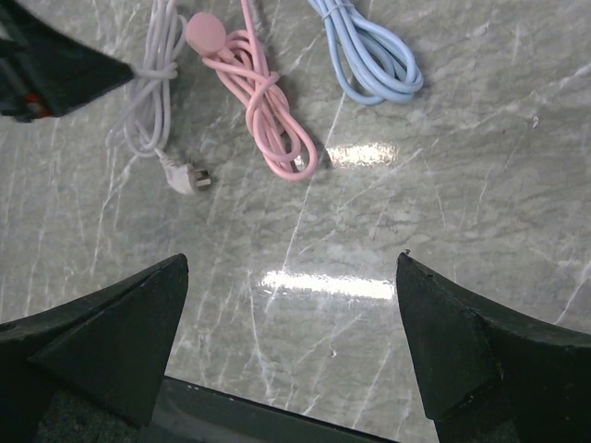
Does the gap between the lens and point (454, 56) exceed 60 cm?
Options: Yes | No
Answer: No
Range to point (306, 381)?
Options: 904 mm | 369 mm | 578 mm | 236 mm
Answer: 369 mm
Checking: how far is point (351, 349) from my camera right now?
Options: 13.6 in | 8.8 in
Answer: 13.6 in
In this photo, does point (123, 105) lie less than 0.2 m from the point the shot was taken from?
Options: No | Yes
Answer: No
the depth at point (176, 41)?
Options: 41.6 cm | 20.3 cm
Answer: 41.6 cm
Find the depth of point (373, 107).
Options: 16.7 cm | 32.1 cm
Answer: 32.1 cm
